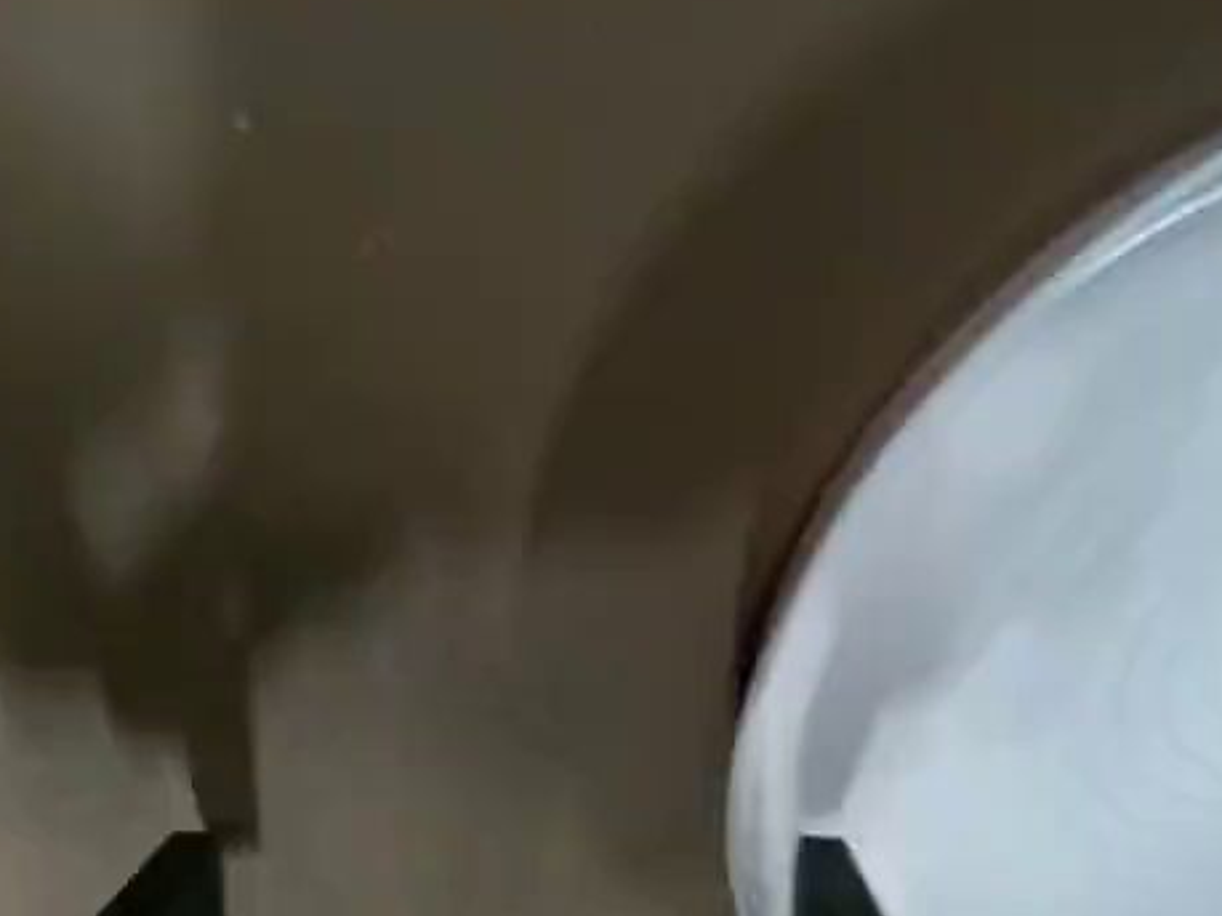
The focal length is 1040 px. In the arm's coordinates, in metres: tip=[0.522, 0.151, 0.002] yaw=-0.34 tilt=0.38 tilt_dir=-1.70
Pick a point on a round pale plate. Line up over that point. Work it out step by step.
Round pale plate: at (1098, 669)
Where the gripper would land: (513, 826)
Offset right in the picture ≈ 0.084 m
Offset up in the picture ≈ 0.030 m
Picture right, in the arm's axes = (cos(yaw), sin(yaw)) = (cos(-0.34), sin(-0.34)) = (0.943, -0.333)
Picture up, in the arm's axes = (-sin(yaw), cos(yaw)) = (0.333, 0.943)
Move = offset right · picture right + offset up · picture up = 0.084 · (0.943, -0.333) + 0.030 · (0.333, 0.943) = (0.089, 0.000) m
New position = tip + move = (0.522, 0.151) + (0.089, 0.000) = (0.611, 0.151) m
Distance to move = √(0.089² + 0.000²) = 0.089 m
Lined up to begin with (within 0.02 m)? 0.089 ≥ 0.02, so no
